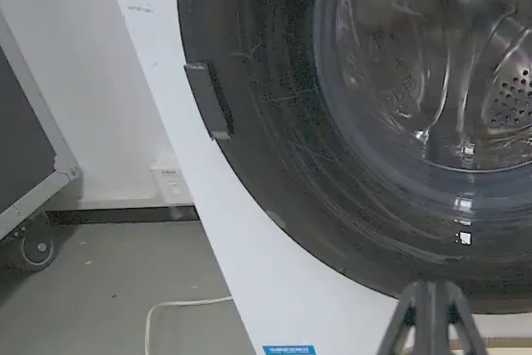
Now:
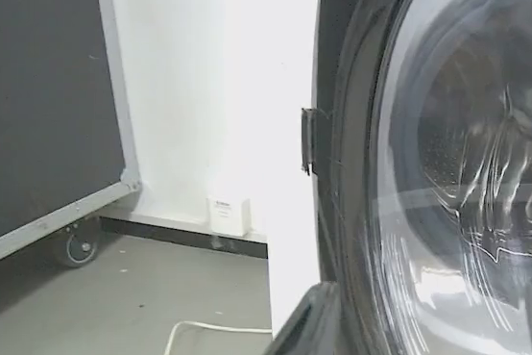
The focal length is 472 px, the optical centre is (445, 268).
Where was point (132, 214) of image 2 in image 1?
[80, 201]
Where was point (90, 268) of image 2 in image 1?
[53, 268]
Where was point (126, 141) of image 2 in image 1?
[47, 126]
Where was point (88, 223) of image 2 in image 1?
[37, 222]
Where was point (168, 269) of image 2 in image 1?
[133, 252]
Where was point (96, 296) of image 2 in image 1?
[66, 296]
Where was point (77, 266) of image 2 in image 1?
[39, 269]
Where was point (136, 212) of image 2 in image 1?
[84, 198]
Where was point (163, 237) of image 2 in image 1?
[120, 218]
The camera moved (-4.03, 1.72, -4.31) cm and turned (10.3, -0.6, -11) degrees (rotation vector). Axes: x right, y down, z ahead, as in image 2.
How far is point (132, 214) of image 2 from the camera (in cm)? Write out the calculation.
Match in image 1: (80, 201)
Lens distortion: too large to triangulate
Depth ≈ 121.4 cm
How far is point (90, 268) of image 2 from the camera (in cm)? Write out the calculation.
Match in image 1: (53, 268)
Lens distortion: too large to triangulate
Depth ≈ 109.4 cm
